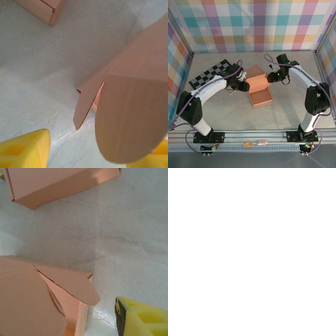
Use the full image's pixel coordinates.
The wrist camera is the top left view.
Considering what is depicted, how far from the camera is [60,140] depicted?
203 mm

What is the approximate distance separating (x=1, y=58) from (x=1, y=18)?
0.05 metres

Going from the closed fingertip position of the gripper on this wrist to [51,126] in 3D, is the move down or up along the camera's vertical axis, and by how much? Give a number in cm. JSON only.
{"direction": "down", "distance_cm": 2.5}

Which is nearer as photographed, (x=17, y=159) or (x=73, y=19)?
(x=17, y=159)

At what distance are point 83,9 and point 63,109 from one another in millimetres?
145

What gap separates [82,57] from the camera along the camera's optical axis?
20.0cm

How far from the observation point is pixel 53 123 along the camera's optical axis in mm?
197

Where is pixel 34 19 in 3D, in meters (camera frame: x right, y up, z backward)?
(-0.064, 0.082, -0.175)

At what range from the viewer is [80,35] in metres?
0.20

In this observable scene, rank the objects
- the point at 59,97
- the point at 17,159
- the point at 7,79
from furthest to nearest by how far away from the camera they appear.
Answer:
the point at 59,97
the point at 7,79
the point at 17,159

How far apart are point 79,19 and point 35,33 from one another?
2.49 inches

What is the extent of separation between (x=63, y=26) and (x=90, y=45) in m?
0.05

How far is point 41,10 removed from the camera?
14.6 cm

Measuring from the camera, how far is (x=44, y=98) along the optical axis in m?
0.19

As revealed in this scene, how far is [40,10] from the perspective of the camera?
0.15 meters

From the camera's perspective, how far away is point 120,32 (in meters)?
0.21

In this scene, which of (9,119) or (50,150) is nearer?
(9,119)

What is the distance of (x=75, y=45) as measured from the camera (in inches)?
7.67

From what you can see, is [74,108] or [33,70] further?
[74,108]

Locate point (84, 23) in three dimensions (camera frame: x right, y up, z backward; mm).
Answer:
(1, 87, -195)

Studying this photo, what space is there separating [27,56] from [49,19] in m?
0.05

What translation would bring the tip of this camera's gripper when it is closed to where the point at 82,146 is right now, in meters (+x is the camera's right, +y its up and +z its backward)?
(-0.004, -0.062, -0.122)

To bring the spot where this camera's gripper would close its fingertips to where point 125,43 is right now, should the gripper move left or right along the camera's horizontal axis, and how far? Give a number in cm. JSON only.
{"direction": "right", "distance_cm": 6.4}

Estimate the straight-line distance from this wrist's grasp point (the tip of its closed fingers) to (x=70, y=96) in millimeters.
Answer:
111

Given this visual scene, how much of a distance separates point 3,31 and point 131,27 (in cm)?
18.4

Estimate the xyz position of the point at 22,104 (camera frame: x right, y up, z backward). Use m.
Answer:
(-0.081, -0.028, -0.182)

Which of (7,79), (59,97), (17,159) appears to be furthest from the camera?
(59,97)
